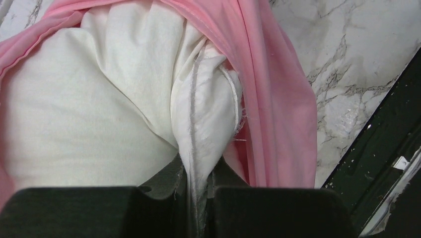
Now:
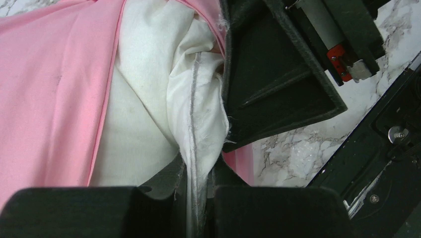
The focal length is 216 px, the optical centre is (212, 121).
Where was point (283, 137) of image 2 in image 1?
[315, 95]
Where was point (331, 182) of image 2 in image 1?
[381, 137]
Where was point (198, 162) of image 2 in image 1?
moved
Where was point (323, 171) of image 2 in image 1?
[369, 126]
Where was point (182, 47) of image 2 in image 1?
moved
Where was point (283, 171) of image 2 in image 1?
[320, 133]
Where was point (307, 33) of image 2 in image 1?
moved
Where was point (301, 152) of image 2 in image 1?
[338, 109]
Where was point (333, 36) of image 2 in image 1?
out of view
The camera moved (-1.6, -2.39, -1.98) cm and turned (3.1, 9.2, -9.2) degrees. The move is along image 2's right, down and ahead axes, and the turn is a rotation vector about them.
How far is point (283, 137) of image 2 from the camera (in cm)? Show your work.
In image 1: (315, 95)
Lens distortion: small
Corrected for the turn = (315, 95) rotated by (-3.1, -9.2, 9.2) degrees = (277, 121)
Shift in y = 121 - 137 = -16 px
Pixels from centre = 121 - 121 = 0 px
Depth = (focal length * move down - pixels from centre * move ahead) / shift = (216 * (-2.39) - 0 * (-1.98)) / (-16) = (-516.24 - 0) / (-16) = -516.24 / (-16) = 32.3 cm
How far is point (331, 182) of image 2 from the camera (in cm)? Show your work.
In image 1: (381, 137)
Lens distortion: small
Corrected for the turn = (381, 137) rotated by (-3.1, -9.2, 9.2) degrees = (327, 168)
Shift in y = 168 - 182 = -14 px
Pixels from centre = 168 - 121 = 47 px
Depth = (focal length * move down - pixels from centre * move ahead) / shift = (216 * (-2.39) - 47 * (-1.98)) / (-14) = (-516.24 - (-93.06)) / (-14) = -423.18 / (-14) = 30.2 cm
